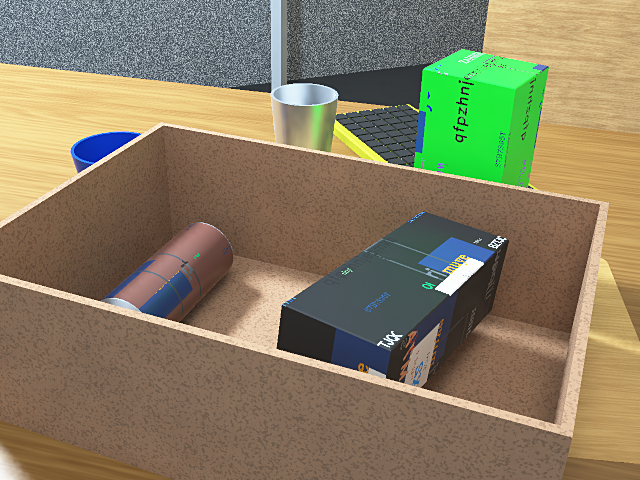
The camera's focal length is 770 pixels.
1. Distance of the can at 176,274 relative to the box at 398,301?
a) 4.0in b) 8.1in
b) 8.1in
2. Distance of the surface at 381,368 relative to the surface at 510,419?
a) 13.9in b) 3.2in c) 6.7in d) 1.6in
b) 3.2in
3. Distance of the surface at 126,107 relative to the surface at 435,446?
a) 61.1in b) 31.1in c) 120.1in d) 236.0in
b) 31.1in
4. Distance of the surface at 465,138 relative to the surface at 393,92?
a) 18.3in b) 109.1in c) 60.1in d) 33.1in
b) 109.1in
